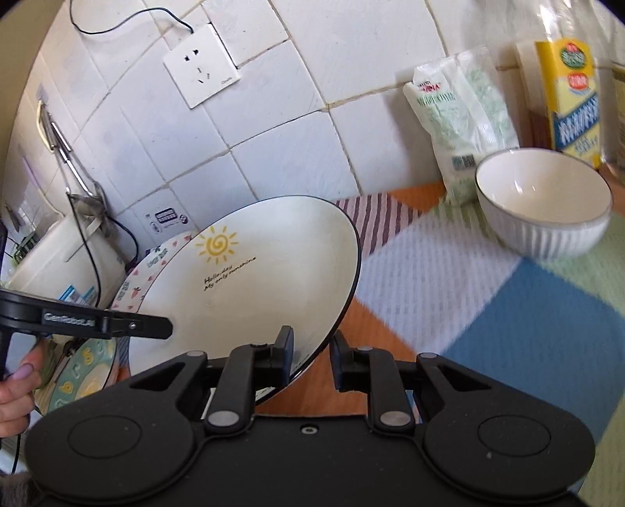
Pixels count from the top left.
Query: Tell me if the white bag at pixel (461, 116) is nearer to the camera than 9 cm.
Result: No.
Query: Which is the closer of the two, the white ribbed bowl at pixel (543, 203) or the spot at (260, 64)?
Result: The white ribbed bowl at pixel (543, 203).
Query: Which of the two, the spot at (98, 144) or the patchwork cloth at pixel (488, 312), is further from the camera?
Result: The spot at (98, 144).
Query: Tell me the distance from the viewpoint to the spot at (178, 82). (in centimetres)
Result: 30.3 cm.
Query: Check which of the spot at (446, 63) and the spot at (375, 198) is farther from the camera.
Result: The spot at (375, 198).
